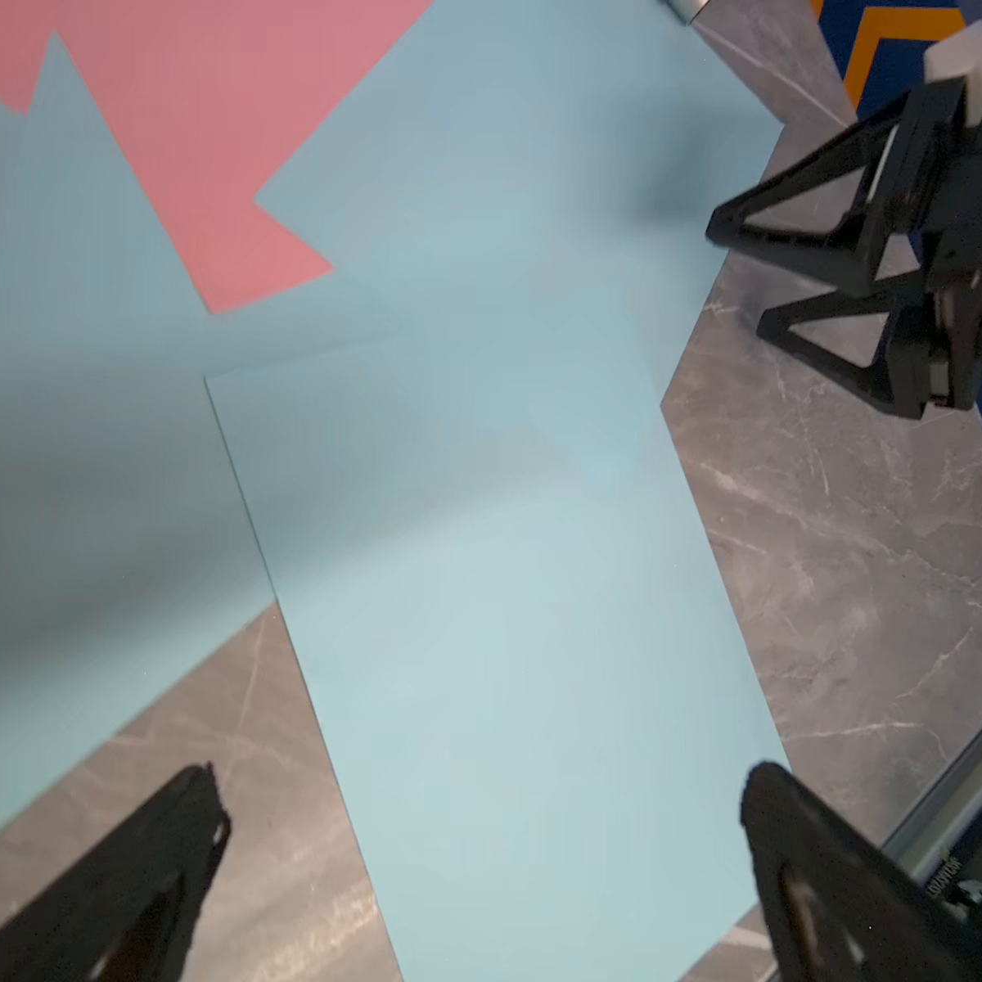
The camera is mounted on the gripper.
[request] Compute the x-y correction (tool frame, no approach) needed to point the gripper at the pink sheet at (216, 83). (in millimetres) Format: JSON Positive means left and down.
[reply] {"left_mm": 116, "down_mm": -125}
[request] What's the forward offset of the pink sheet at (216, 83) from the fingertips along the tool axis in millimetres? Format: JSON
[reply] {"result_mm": 222}
